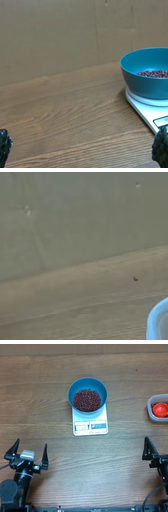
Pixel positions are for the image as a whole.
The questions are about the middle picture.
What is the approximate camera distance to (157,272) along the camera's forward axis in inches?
21.01

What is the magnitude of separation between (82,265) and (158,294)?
190 mm

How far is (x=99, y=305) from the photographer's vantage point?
49.2 centimetres

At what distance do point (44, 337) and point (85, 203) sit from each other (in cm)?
24.9

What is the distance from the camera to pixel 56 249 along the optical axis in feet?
2.086

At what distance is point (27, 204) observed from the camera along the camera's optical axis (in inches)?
24.06

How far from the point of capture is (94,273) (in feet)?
1.928

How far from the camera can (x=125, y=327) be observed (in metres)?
0.430

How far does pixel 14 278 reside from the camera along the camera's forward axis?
2.178ft

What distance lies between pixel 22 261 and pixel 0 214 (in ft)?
0.307

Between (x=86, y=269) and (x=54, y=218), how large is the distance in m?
0.105

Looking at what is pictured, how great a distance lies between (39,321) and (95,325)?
0.088m

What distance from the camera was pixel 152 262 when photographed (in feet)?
1.869

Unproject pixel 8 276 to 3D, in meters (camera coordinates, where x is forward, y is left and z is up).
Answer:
(0.665, 0.144, -0.039)

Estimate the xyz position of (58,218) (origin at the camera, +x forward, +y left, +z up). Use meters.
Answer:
(0.615, 0.045, 0.064)

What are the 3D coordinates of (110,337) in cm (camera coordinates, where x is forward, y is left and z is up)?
(42.0, -3.2, -9.7)

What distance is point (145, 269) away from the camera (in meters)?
0.552

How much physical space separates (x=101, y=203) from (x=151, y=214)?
8.4cm
